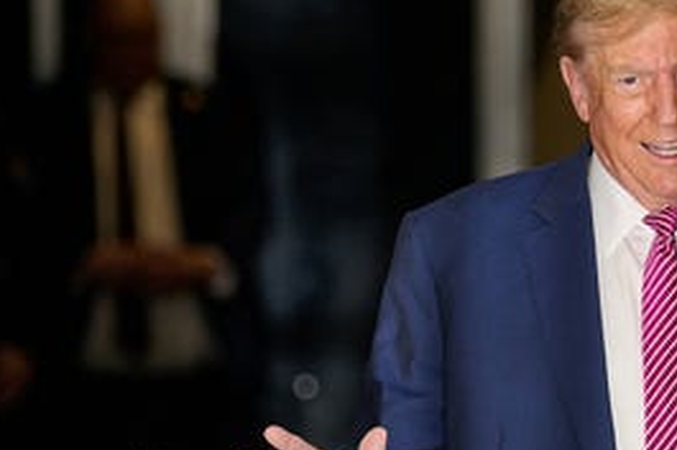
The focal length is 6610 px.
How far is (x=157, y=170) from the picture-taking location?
68.4 ft

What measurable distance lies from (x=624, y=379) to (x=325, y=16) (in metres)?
12.6

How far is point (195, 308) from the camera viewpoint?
816 inches

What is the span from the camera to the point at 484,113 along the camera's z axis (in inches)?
888

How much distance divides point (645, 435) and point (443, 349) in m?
0.42

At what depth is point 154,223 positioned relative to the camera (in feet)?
68.4

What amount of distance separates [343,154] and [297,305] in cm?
54

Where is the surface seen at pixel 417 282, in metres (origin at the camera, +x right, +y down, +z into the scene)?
(0.12, 0.09, 10.20)

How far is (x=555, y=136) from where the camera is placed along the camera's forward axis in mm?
22584

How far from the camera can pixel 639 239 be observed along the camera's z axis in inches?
402

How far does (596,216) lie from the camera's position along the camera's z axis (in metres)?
10.3

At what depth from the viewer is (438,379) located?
33.4ft

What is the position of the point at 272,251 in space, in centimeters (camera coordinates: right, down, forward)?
(-23, 9, 2261)

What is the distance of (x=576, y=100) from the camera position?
33.8 feet

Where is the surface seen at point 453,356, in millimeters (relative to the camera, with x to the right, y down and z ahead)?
(177, 202, 10154)

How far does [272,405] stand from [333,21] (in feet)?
4.35

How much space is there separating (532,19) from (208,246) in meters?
1.97
